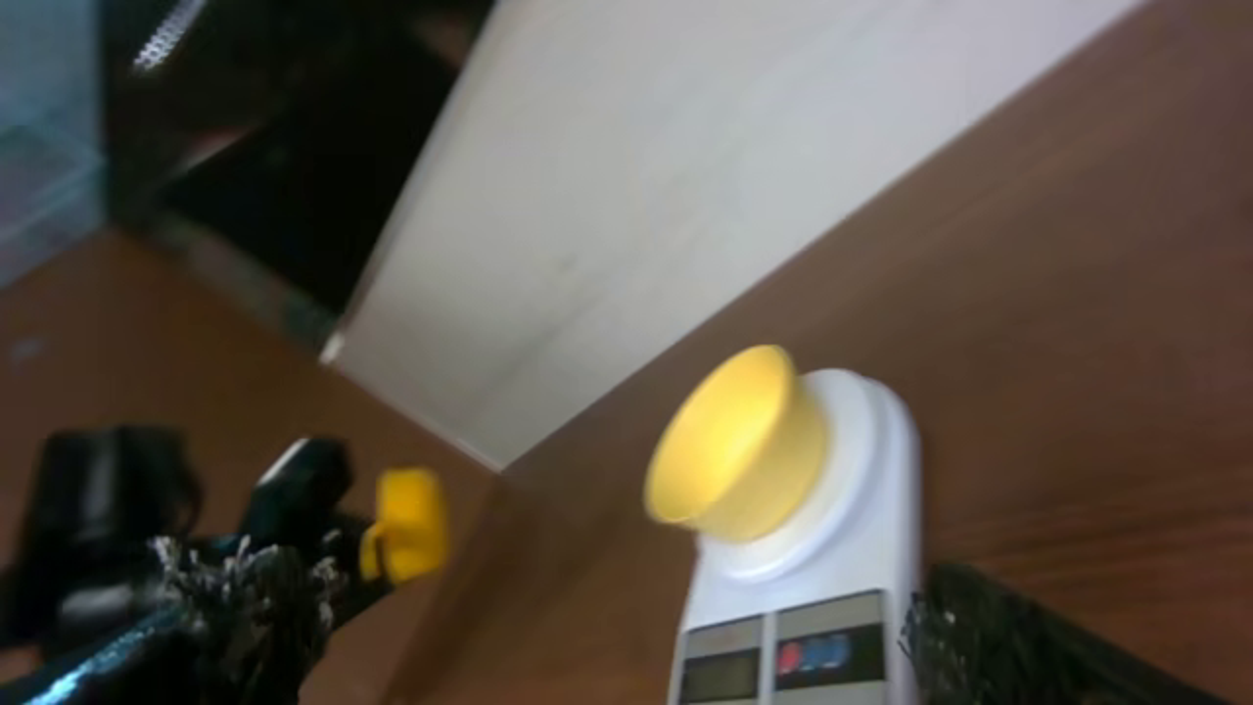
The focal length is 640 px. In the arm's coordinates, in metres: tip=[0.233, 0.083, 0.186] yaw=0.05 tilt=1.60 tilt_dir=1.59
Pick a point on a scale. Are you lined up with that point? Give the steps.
Scale: at (803, 588)
Spot straight below the gripper: below the image
Error right in the image ≈ -0.067 m
Error up in the image ≈ 0.177 m
Image right, in the arm's axes = (cos(yaw), sin(yaw)) = (cos(0.05), sin(0.05)) = (0.999, 0.050)
Image up, in the arm's axes = (-sin(yaw), cos(yaw)) = (-0.050, 0.999)
Move = error right · image right + error up · image up = -0.067 · (0.999, 0.050) + 0.177 · (-0.050, 0.999) = (-0.076, 0.173) m
Goal = tip + move = (0.233, 0.083) + (-0.076, 0.173) = (0.157, 0.256) m
Distance to move = √((-0.076)² + 0.173²) = 0.189 m
Lined up (within 0.02 m)? 0.189 ≥ 0.02, so no
